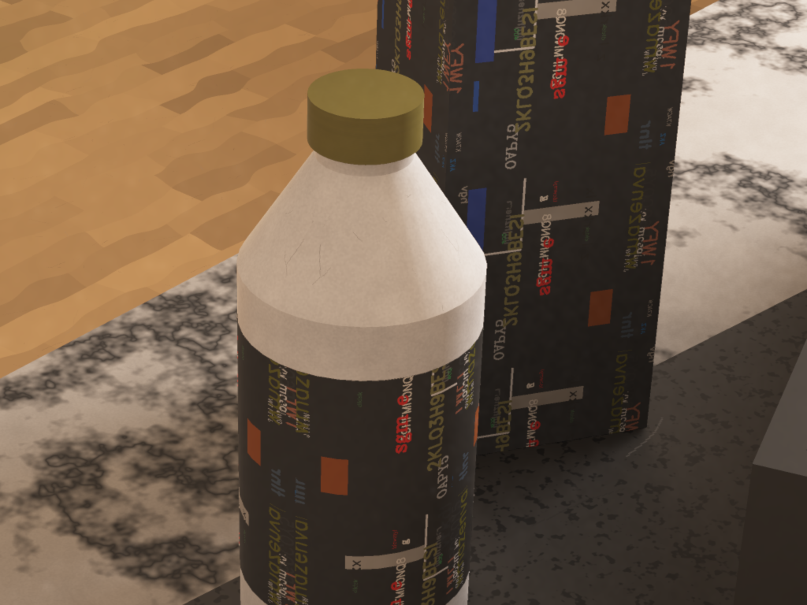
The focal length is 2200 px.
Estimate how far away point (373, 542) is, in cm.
59.6
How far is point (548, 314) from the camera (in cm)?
69.2
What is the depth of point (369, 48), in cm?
291.4
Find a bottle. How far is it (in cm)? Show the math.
Pixel: (358, 365)
Endpoints: (237, 336), (482, 336)
Size in pixels = 482 - 237 = 245 px
Real size: about 6.6 cm
Distance from the camera = focal length * real size / size in pixels = 2200 * 6.6 / 245 = 59.3 cm
